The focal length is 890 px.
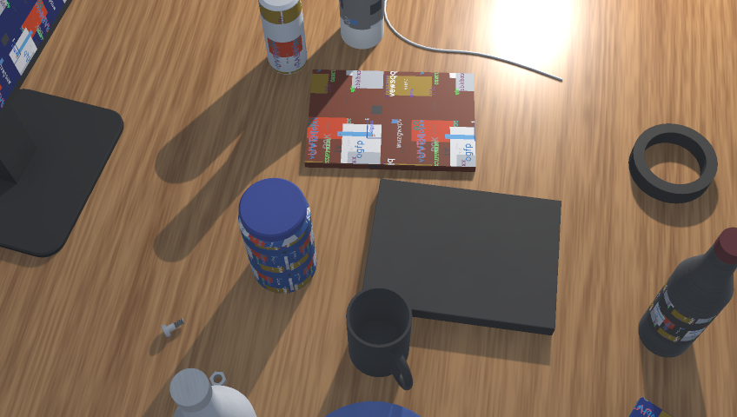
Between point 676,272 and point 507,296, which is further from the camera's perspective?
point 507,296

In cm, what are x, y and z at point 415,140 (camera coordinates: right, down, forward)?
(6.0, -8.7, 113.5)

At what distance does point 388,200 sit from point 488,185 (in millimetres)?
132

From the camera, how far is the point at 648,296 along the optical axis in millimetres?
1040

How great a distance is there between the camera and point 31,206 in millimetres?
1093

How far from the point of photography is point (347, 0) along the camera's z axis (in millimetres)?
1145

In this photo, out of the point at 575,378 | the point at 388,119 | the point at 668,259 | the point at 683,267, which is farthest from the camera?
the point at 388,119

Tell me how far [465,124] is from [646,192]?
0.790 feet

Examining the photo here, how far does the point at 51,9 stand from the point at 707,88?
0.845 meters

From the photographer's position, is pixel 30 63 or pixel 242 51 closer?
pixel 30 63

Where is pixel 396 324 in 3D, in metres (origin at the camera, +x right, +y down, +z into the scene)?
(0.032, 0.132, 1.014)

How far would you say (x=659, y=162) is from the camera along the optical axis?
1.128 m

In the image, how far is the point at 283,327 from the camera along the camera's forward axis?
1.025 metres

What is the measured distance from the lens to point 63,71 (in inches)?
47.47

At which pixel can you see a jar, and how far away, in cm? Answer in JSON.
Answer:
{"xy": [278, 234], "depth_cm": 91.9}

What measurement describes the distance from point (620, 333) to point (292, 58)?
53.9cm

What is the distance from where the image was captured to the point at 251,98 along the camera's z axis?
3.877 ft

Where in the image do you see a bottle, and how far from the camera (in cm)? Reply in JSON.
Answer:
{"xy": [691, 298], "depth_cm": 88.1}

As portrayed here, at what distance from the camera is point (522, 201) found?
1.077 meters
